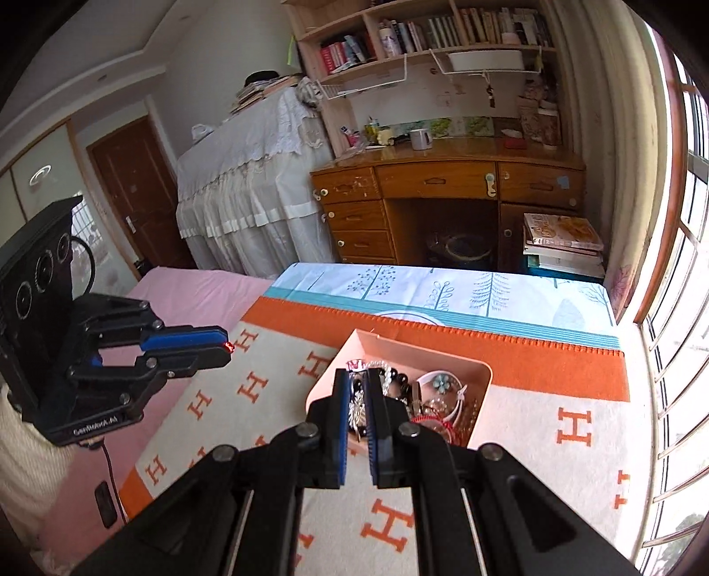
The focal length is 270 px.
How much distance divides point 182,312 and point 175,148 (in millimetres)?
2696

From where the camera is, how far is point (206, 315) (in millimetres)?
843

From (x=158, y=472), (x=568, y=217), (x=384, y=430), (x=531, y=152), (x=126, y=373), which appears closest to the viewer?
(x=384, y=430)

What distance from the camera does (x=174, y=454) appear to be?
31.1 cm

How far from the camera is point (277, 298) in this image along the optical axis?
1.794 feet

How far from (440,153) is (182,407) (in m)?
1.13

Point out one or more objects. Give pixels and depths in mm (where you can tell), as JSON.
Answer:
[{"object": "wooden desk", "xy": [443, 177], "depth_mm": 915}, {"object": "pink-stoned ring", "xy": [356, 364]}, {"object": "pink tray", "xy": [481, 375], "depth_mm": 262}, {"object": "orange-bordered H-print blanket", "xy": [572, 426], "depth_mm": 202}]

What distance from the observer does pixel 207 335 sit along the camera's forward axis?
14.7 centimetres

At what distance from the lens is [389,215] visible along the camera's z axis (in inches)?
46.63

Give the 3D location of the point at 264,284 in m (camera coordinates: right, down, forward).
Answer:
(-0.301, -0.068, 0.862)

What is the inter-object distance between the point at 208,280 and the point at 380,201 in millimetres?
827

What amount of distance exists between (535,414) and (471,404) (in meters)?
0.08

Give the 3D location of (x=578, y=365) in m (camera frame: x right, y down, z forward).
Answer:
(0.279, 0.076, 0.249)

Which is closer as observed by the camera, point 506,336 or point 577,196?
point 506,336

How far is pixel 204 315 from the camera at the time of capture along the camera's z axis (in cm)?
84.7

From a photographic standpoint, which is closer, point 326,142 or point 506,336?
point 506,336

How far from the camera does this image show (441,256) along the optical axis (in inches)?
49.61

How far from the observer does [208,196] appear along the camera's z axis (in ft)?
5.19
